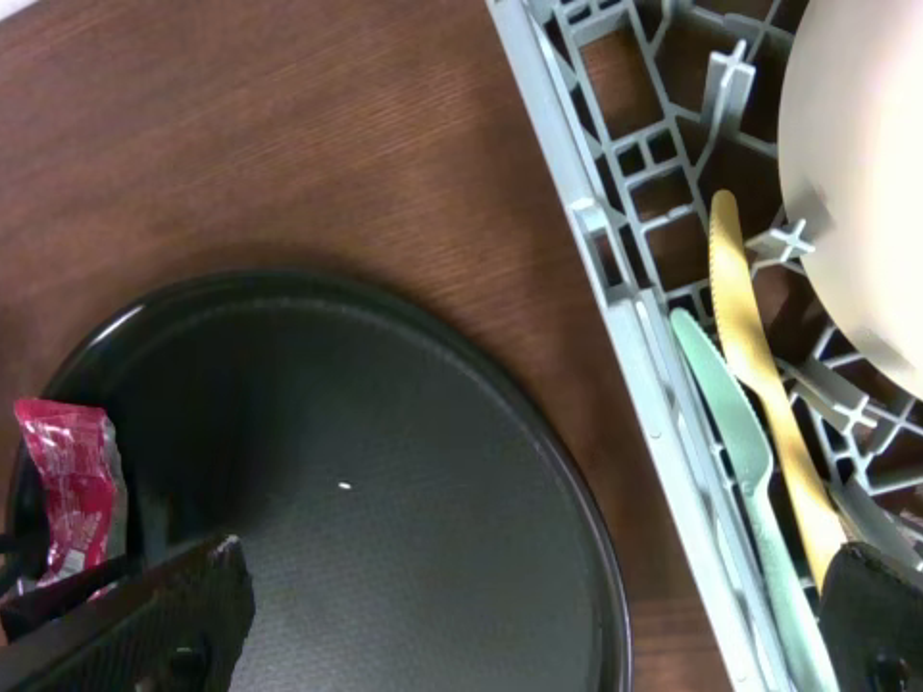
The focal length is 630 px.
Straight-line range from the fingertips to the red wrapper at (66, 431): 364 millimeters.
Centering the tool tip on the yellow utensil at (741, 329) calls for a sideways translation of 80 millimeters to the right.
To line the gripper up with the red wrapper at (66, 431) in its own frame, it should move 265 millimeters to the left and 117 millimeters down.
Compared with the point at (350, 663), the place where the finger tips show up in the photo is higher.
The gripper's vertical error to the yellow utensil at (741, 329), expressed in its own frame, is 26 millimeters down.
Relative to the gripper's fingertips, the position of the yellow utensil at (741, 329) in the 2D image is higher.
